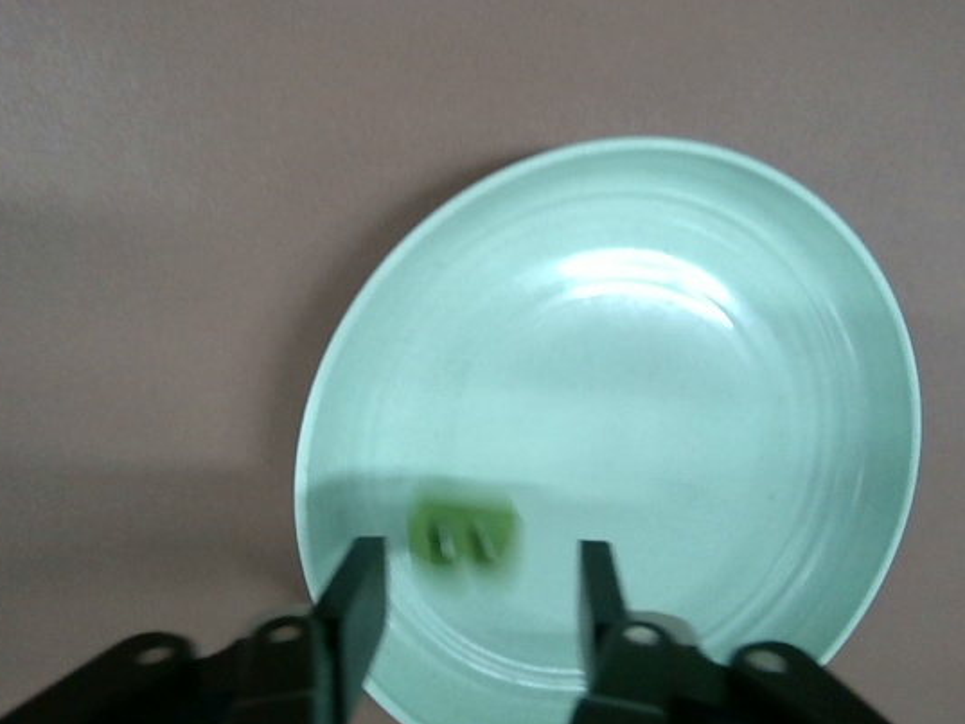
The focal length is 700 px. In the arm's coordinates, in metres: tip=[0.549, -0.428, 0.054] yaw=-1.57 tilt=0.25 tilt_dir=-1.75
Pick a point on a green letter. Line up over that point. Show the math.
Green letter: at (466, 534)
Where the gripper would land: (451, 520)
Offset right in the picture ~ 0.005 m
Offset up in the picture ~ -0.005 m
Picture right, in the arm's axes = (cos(yaw), sin(yaw)) = (cos(-1.57), sin(-1.57)) = (0.001, -1.000)
Picture up, in the arm's axes = (-sin(yaw), cos(yaw)) = (1.000, 0.001)
Move = offset right * picture right + offset up * picture up = 0.005 * (0.001, -1.000) + (-0.005) * (1.000, 0.001) = (-0.005, -0.005) m
New position = tip + move = (0.549, -0.428) + (-0.005, -0.005) = (0.544, -0.433) m
Distance to move = sqrt((-0.005)**2 + (-0.005)**2) = 0.007 m
Lined up before moving (within 0.02 m)? 0.007 < 0.02, so yes
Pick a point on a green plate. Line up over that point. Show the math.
Green plate: at (787, 433)
Where the gripper would land: (451, 520)
Offset right in the picture ~ 0.116 m
Offset up in the picture ~ 0.017 m
Picture right, in the arm's axes = (cos(yaw), sin(yaw)) = (cos(-1.57), sin(-1.57)) = (0.001, -1.000)
Picture up, in the arm's axes = (-sin(yaw), cos(yaw)) = (1.000, 0.001)
Move = offset right * picture right + offset up * picture up = 0.116 * (0.001, -1.000) + 0.017 * (1.000, 0.001) = (0.017, -0.116) m
New position = tip + move = (0.549, -0.428) + (0.017, -0.116) = (0.566, -0.544) m
Distance to move = sqrt(0.017**2 + (-0.116)**2) = 0.117 m
Lined up before moving (within 0.02 m)? 0.117 >= 0.02, so no
